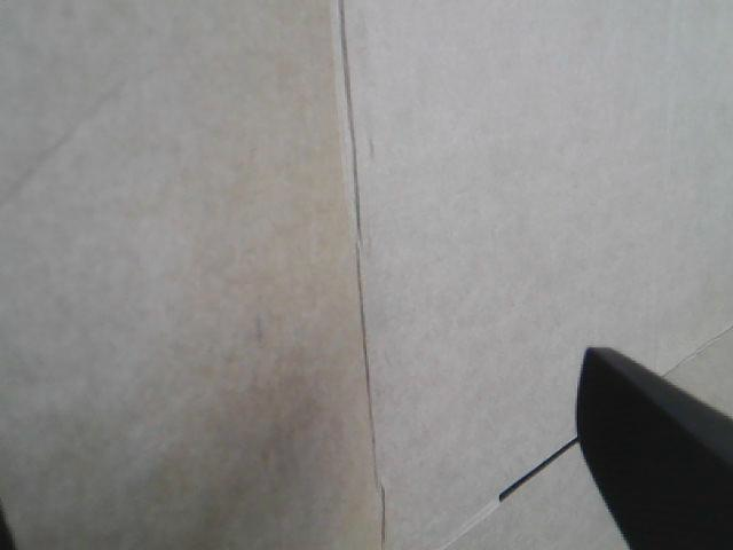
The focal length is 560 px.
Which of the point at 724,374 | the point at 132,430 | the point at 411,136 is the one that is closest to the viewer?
the point at 132,430

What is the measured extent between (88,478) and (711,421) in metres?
0.099

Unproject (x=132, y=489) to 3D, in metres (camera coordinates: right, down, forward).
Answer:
(-0.043, 0.046, 0.108)

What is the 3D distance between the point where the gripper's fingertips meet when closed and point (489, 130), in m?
0.112

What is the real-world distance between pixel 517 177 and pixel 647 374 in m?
0.118

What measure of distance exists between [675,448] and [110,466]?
9.3cm

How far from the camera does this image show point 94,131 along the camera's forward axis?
0.106 m

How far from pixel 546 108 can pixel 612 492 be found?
0.147 meters

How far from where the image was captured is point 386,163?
0.169 meters

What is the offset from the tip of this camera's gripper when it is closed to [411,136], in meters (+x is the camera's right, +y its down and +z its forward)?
(0.014, -0.065, 0.053)

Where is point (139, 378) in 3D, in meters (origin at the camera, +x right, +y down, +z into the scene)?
(-0.044, 0.026, 0.112)

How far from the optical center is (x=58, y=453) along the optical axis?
88 millimetres

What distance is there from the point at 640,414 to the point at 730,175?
0.313 m

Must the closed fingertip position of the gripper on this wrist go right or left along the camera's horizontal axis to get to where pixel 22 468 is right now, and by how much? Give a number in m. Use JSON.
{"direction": "left", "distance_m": 0.049}

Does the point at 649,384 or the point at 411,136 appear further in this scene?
the point at 411,136

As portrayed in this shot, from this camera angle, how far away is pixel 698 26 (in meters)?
0.279

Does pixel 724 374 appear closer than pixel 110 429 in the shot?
No

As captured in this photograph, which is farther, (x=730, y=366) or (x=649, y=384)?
(x=730, y=366)

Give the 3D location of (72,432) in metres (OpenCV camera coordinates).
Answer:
(-0.047, 0.030, 0.092)

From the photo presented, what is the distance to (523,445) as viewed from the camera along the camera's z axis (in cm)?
24.4

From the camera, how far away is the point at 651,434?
9.3cm

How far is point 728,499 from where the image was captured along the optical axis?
0.075 meters

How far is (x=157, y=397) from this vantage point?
0.119 meters

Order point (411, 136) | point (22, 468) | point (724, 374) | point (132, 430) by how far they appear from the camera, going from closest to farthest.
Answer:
point (22, 468)
point (132, 430)
point (411, 136)
point (724, 374)

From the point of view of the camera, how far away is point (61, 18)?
9.9 cm

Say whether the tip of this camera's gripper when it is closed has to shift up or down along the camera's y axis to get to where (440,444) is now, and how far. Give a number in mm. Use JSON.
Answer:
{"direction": "down", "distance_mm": 39}

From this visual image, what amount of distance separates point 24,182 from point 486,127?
0.141 meters
